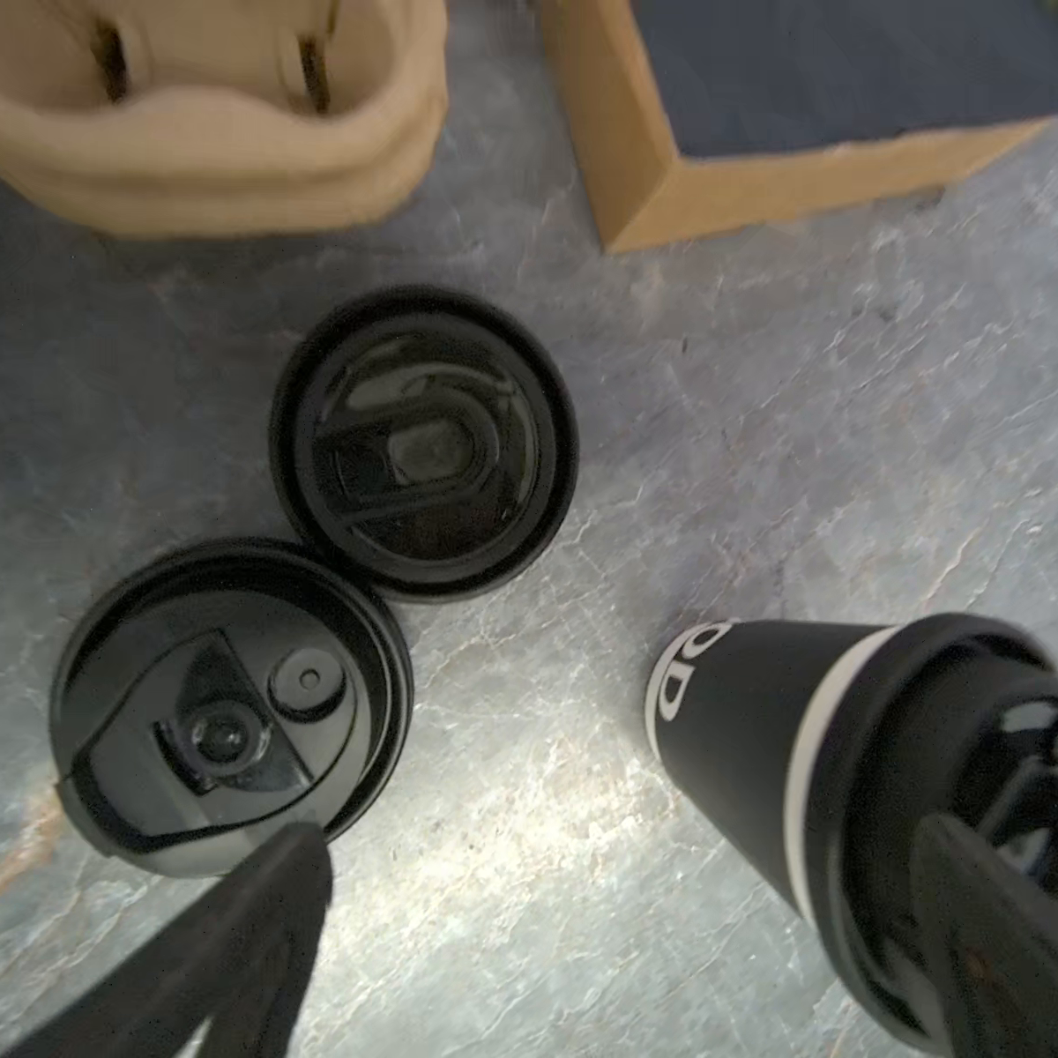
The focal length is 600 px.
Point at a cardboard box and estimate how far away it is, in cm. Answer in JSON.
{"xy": [759, 192], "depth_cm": 21.1}
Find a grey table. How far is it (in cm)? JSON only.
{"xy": [850, 413], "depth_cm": 26.8}
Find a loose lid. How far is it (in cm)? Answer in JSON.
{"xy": [228, 706], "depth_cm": 15.1}
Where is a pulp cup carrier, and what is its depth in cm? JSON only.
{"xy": [164, 137], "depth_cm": 11.6}
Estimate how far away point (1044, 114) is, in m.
0.228
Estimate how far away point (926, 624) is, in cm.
13.6
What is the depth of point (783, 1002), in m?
0.249
